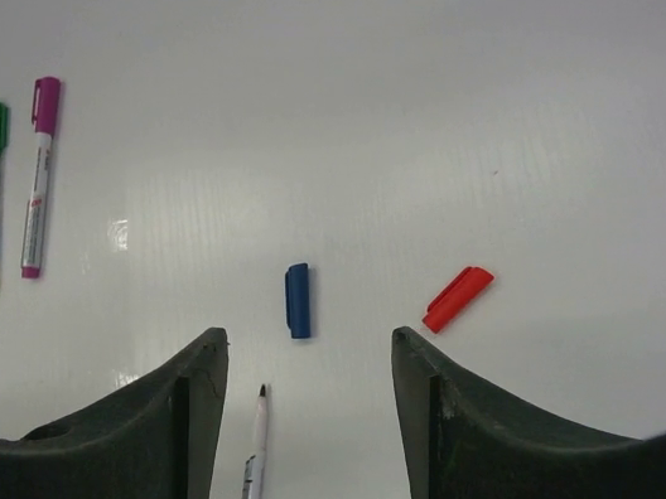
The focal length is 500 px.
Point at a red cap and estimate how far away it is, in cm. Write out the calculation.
Location: (473, 279)
Endpoints: (427, 326), (483, 269)
Apparent size = sqrt((483 - 427)^2 + (326 - 269)^2) = 80 px
Physical size ≈ 4.0 cm
Depth = focal length * physical size / apparent size = 500 * 4.0 / 80 = 25.0 cm
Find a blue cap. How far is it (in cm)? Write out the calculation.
Location: (297, 279)
Endpoints: (296, 265), (299, 338)
Apparent size = sqrt((299 - 296)^2 + (338 - 265)^2) = 73 px
Physical size ≈ 4.0 cm
Depth = focal length * physical size / apparent size = 500 * 4.0 / 73 = 27.4 cm
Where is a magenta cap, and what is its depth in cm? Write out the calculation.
Location: (47, 86)
Endpoints: (42, 132), (48, 76)
Apparent size = sqrt((48 - 42)^2 + (132 - 76)^2) = 56 px
Physical size ≈ 3.9 cm
Depth = focal length * physical size / apparent size = 500 * 3.9 / 56 = 34.8 cm
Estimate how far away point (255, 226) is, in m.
0.29
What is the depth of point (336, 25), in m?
0.30
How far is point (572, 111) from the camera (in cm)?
25.8
